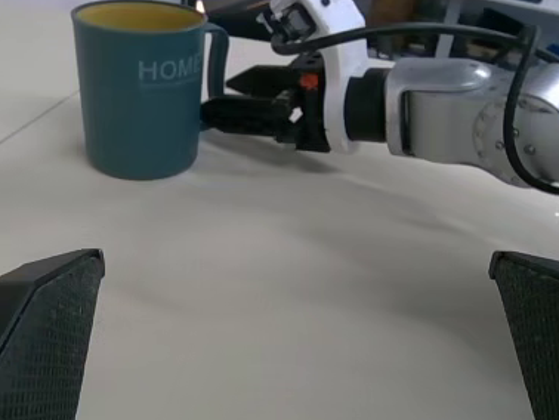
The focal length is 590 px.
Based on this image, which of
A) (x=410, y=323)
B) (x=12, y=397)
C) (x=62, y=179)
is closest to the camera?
(x=12, y=397)

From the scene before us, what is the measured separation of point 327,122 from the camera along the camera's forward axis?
38.3cm

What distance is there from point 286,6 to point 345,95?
0.215ft

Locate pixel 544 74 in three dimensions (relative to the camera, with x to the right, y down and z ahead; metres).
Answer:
(0.140, -0.071, 0.318)

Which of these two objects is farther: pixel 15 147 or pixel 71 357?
pixel 15 147

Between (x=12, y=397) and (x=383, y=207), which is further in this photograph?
(x=383, y=207)

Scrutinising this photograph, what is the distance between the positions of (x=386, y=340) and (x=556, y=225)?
178mm

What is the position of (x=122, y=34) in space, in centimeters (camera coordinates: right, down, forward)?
(-8.8, -9.8, 32.6)

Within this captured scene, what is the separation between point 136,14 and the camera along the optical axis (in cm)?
39.1

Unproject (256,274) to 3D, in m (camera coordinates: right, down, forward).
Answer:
(-0.012, 0.034, 0.307)

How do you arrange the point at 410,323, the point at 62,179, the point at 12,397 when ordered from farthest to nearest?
the point at 62,179 > the point at 410,323 > the point at 12,397

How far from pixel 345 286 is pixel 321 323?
0.106 feet

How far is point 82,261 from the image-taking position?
0.09 meters

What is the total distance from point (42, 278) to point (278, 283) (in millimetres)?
229

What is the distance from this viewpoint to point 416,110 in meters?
0.36

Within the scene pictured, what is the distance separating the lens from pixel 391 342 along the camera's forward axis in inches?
10.77

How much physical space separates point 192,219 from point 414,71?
16.2 cm

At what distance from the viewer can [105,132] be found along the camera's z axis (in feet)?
1.19

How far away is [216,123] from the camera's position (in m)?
0.40

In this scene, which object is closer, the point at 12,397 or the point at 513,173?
the point at 12,397

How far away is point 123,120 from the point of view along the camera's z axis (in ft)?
1.16

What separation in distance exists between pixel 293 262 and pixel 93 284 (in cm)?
22.5

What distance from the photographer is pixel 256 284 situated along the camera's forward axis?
299mm
